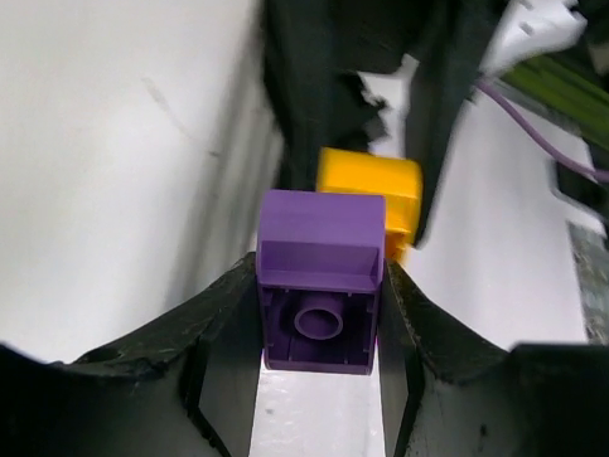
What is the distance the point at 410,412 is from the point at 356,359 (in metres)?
0.084

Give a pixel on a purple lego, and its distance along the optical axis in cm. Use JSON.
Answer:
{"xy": [319, 299], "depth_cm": 13.4}

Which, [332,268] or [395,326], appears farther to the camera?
[332,268]

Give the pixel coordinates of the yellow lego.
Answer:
(370, 189)

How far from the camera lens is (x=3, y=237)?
416mm

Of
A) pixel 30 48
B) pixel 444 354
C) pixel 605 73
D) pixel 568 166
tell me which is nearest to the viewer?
pixel 444 354

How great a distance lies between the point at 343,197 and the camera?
0.424ft

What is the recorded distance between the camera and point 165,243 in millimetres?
474

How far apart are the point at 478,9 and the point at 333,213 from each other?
0.078 metres

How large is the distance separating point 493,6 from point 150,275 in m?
0.385

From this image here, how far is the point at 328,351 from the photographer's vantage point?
147 millimetres

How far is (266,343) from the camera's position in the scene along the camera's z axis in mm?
141

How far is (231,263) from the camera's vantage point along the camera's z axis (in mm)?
501

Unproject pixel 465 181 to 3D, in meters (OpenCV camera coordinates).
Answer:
(0.232, -0.067, 0.695)

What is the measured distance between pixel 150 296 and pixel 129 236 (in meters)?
0.060

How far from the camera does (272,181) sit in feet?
1.839

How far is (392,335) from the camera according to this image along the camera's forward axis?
86 millimetres

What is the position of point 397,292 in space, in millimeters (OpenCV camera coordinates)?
(21, 14, 109)

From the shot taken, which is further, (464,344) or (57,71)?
(57,71)
